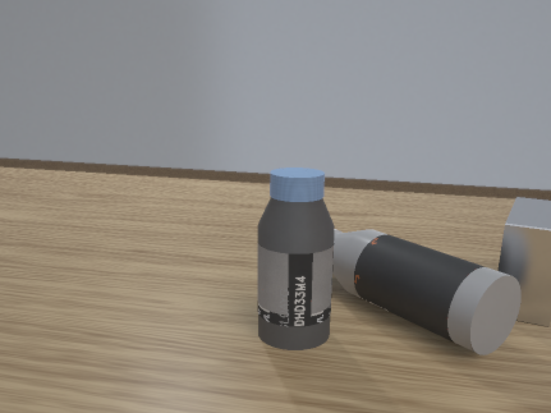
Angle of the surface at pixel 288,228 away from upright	24°
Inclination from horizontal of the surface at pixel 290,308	90°
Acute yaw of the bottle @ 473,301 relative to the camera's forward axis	36°
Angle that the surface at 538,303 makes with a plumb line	0°
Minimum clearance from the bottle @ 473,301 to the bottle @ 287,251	3 centimetres
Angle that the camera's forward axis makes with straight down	76°
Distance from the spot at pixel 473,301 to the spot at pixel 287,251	10 centimetres
